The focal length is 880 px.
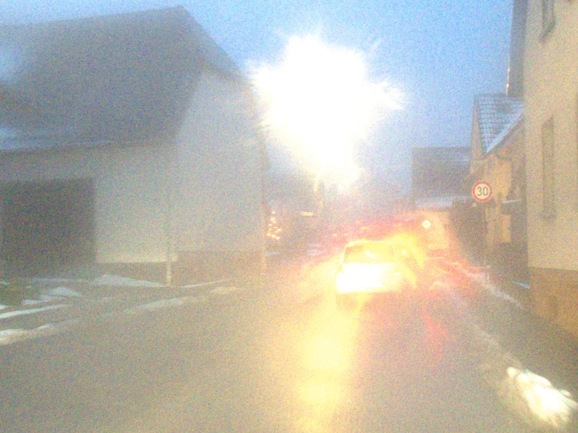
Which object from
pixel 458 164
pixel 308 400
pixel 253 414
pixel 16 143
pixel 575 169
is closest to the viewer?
pixel 253 414

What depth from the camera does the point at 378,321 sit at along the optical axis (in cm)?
1911

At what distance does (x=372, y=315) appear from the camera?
19145mm

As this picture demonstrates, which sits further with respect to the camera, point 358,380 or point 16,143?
point 16,143

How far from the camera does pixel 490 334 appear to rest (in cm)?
1246

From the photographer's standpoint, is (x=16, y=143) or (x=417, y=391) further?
(x=16, y=143)

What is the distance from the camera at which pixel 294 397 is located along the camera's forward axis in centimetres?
836

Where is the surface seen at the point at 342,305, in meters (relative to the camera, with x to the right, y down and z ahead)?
(1.18, 1.87, 19.21)

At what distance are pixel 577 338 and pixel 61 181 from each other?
21.3 m

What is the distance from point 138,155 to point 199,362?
18223mm

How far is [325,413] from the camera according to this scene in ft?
24.8

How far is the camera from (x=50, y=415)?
737 centimetres

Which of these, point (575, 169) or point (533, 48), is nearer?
point (575, 169)

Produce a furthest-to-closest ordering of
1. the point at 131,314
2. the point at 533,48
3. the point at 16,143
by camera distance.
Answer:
1. the point at 16,143
2. the point at 131,314
3. the point at 533,48

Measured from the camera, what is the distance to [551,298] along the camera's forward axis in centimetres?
1414

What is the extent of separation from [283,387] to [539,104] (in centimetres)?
792

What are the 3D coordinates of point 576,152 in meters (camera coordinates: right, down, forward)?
(3.84, -0.81, 11.75)

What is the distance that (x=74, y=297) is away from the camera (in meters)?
21.0

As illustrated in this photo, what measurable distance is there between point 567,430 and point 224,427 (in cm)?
277

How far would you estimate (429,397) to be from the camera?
27.3 ft

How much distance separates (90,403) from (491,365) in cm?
466

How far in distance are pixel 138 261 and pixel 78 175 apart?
3476 mm

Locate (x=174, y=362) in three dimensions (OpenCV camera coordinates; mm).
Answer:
(-1384, 1691, 10627)
